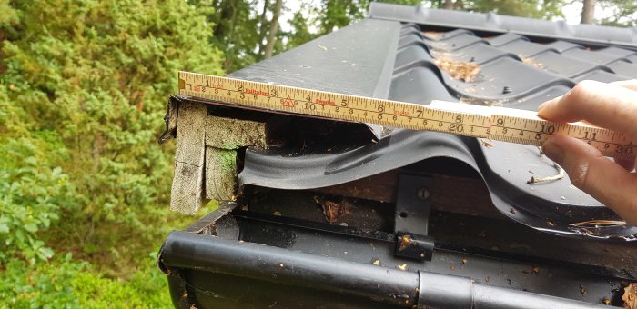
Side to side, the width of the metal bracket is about 2.5 cm.
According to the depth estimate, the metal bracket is 32.4 cm from the camera.
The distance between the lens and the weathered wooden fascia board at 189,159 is 34.1 cm.
